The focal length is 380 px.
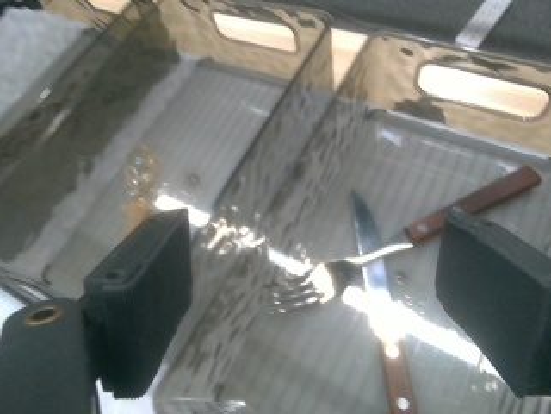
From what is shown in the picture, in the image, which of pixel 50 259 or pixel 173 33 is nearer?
pixel 50 259

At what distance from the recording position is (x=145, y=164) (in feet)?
1.09

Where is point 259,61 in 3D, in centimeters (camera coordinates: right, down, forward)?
(-1.5, -13.6, 34.9)

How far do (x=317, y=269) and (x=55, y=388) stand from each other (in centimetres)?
22.5

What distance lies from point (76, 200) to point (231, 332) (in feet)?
0.60

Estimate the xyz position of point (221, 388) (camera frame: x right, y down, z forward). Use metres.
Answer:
(-0.035, 0.116, 0.239)

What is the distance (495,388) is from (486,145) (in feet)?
0.56

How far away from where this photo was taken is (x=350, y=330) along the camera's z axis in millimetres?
241

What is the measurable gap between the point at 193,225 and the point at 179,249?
218 mm

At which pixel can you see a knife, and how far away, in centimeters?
[391,366], 22.3 centimeters

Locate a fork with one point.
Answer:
(441, 221)

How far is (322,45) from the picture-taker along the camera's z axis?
262 millimetres

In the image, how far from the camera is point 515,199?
261 millimetres

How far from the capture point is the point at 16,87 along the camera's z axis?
0.41 meters

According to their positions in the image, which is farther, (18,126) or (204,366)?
(18,126)

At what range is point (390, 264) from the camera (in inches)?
10.07

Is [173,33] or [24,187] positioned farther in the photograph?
[173,33]

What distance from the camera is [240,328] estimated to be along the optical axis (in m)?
0.23

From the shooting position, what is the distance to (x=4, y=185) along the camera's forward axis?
9.97 inches
